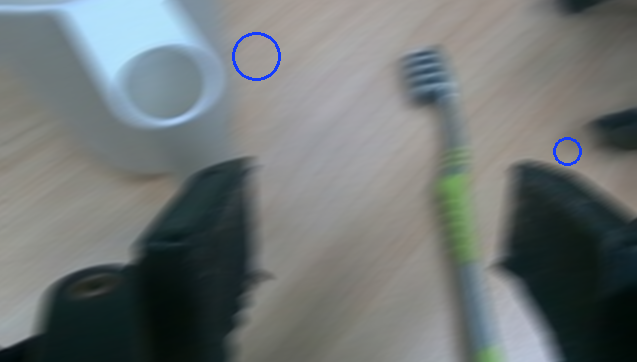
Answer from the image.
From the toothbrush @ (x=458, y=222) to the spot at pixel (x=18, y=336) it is 0.168 metres.
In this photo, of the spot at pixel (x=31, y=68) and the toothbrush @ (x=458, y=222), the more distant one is the toothbrush @ (x=458, y=222).
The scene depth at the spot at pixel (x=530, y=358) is 0.172 metres.
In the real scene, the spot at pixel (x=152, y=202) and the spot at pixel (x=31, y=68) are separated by 0.077 metres, point to point.
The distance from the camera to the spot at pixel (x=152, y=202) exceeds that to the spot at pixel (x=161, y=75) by 0.083 metres.
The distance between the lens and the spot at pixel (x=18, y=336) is 0.173 metres.
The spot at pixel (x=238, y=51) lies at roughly 0.229 metres from the camera.
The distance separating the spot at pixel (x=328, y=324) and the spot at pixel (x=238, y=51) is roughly 0.134 metres.
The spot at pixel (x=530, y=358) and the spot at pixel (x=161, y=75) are 0.159 metres apart.
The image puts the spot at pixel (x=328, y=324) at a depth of 0.176 metres.
